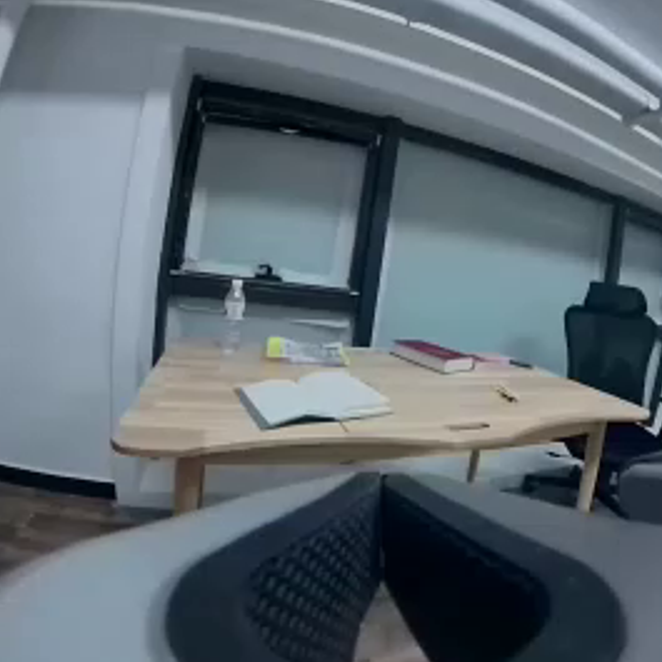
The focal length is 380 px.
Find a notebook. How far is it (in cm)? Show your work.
Pixel: (313, 395)
Opposite edges: (242, 406), (376, 391)
Apparent size = √((376 - 242)² + (406 - 391)²) = 135 px
True size ≈ 30.9 cm
Depth = focal length · true size / apparent size = 380 · 30.9 / 135 = 87.0 cm
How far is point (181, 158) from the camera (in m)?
1.45
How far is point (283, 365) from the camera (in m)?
1.09
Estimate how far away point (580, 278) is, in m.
2.41
